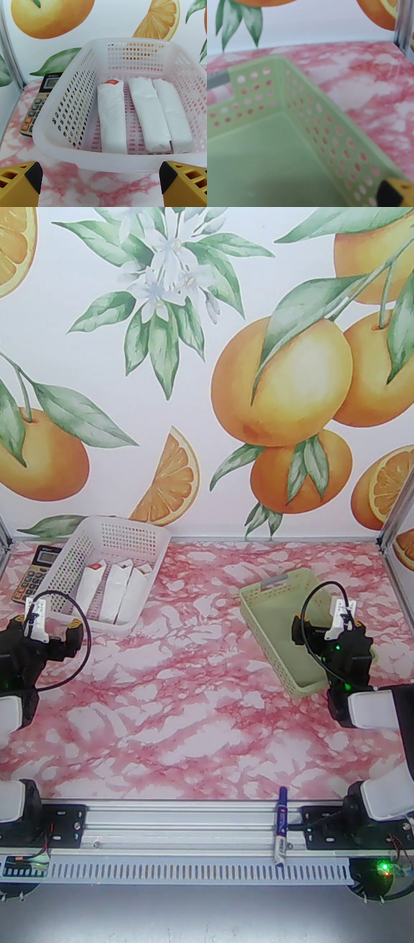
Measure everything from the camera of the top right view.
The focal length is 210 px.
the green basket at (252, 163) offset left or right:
left: 4.3 cm
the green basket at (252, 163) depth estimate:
21.5 cm
